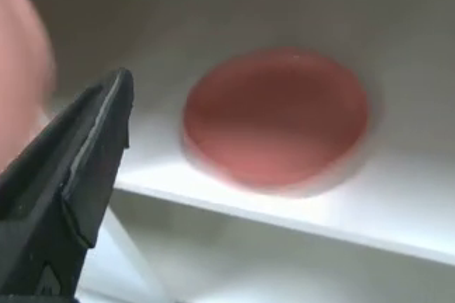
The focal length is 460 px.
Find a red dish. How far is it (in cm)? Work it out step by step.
Location: (275, 118)
Edge pixels: (183, 121), (368, 121)
Size in pixels = 368 - 183 = 185 px
True size ≈ 18.0 cm
Depth = focal length * true size / size in pixels = 460 * 18.0 / 185 = 44.8 cm
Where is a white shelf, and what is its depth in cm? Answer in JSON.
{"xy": [391, 211], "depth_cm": 38.9}
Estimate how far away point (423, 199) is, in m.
0.394
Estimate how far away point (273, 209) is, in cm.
39.1
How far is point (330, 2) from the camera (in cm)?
62.2
